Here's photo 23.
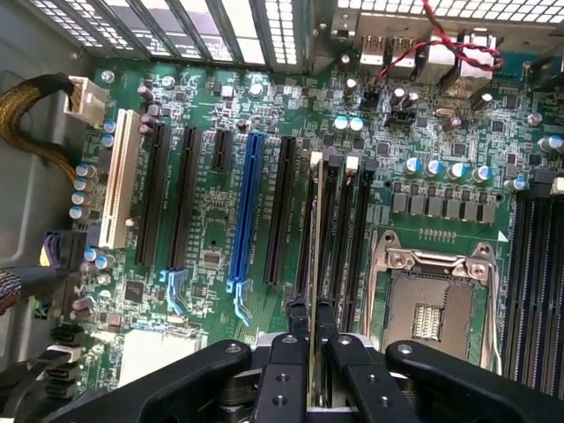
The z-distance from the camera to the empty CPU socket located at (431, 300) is 20.4 centimetres.
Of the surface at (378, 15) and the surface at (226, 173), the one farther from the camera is the surface at (226, 173).
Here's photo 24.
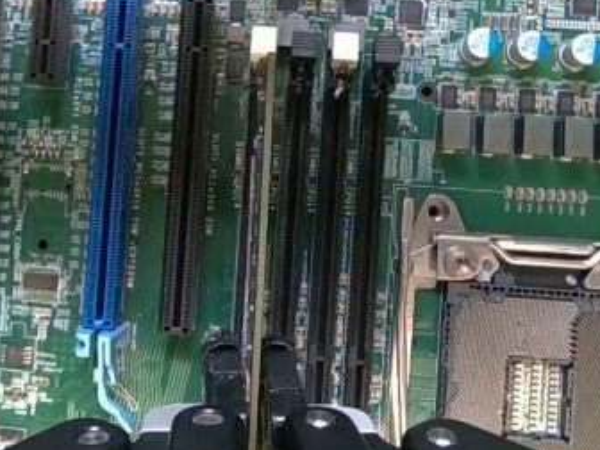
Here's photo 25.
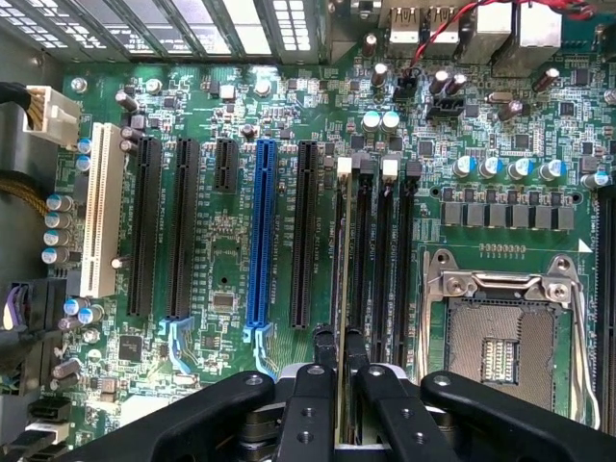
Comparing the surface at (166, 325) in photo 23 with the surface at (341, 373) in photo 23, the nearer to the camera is the surface at (341, 373) in photo 23.
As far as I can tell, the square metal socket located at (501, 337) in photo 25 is 17.7 centimetres from the camera.
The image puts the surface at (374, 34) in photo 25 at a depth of 18.4 centimetres.
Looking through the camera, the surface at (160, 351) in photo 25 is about 19.1 centimetres away.
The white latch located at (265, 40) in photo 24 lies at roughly 17.4 centimetres from the camera.
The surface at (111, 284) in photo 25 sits 19.0 centimetres from the camera.
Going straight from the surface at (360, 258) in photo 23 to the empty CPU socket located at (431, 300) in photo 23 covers 4.8 centimetres.
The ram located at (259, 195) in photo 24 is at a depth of 18.9 centimetres.
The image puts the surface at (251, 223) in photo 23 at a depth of 21.2 centimetres.
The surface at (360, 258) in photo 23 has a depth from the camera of 20.8 centimetres.
